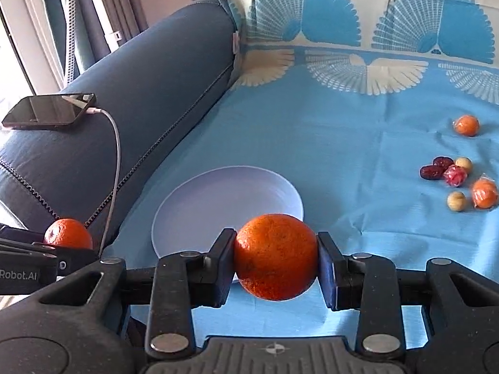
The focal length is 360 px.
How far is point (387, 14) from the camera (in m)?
0.709
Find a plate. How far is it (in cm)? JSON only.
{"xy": [222, 198], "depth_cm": 50.8}
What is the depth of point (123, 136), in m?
0.510
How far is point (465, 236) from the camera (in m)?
0.399
